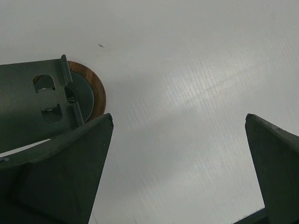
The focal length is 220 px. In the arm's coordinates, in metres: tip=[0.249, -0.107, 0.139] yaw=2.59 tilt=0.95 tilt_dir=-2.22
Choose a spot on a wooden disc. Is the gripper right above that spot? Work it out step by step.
Wooden disc: at (98, 91)
Spot straight below the gripper: (165, 113)
Gap right in the image ≈ -0.081 m
Gap up in the image ≈ 0.024 m
Image right, in the arm's axes = (cos(yaw), sin(yaw)) = (cos(2.59), sin(2.59)) = (-0.852, 0.524)
Image up, in the arm's axes = (-sin(yaw), cos(yaw)) = (-0.524, -0.852)
Move = gap right * image right + gap up * image up = -0.081 * (-0.852, 0.524) + 0.024 * (-0.524, -0.852) = (0.056, -0.063) m
New position = tip + move = (0.249, -0.107) + (0.056, -0.063) = (0.305, -0.170) m
Length of the move = sqrt(0.056^2 + (-0.063)^2) = 0.084 m
Lined up (within 0.02 m)? 0.084 >= 0.02, so no
